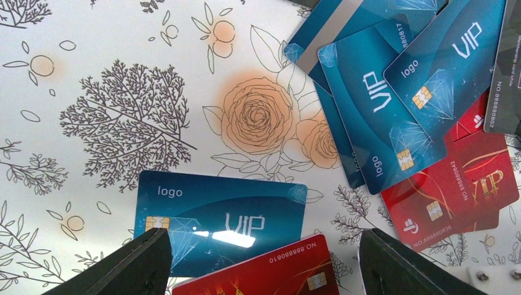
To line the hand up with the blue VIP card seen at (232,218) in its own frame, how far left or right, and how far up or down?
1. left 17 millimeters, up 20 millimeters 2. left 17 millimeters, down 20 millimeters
2
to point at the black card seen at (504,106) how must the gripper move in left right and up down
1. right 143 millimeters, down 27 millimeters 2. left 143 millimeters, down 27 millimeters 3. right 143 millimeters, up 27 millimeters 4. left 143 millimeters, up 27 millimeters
3
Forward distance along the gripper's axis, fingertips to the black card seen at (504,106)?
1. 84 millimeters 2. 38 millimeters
1
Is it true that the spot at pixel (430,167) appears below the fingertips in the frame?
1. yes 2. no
2
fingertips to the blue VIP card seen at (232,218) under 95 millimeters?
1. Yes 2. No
1
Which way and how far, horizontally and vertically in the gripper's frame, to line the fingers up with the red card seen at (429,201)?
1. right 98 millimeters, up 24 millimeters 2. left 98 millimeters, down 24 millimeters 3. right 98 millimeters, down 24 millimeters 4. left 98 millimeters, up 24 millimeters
3
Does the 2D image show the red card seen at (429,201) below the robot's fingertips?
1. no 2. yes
1
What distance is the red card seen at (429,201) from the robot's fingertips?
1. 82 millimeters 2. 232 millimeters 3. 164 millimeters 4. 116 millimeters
4
